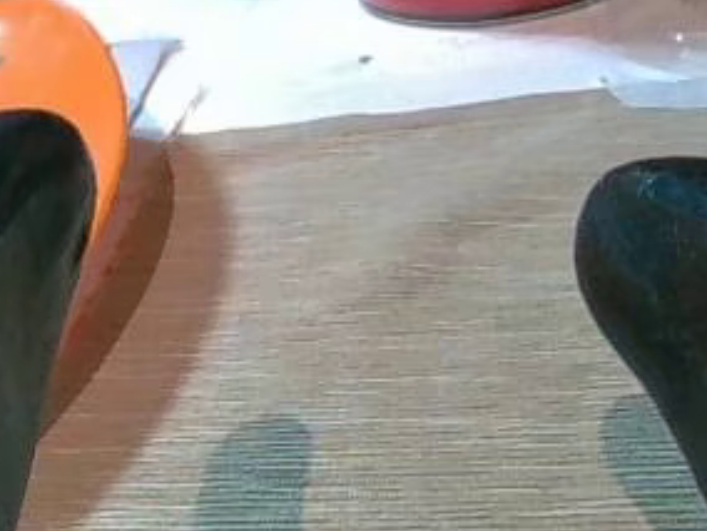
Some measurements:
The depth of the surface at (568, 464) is 155 mm.
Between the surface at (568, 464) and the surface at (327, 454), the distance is 37 mm.
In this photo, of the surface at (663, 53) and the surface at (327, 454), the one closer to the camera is the surface at (327, 454).
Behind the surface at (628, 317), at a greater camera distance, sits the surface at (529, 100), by 166 mm.
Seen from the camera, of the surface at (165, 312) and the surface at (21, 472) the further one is the surface at (165, 312).
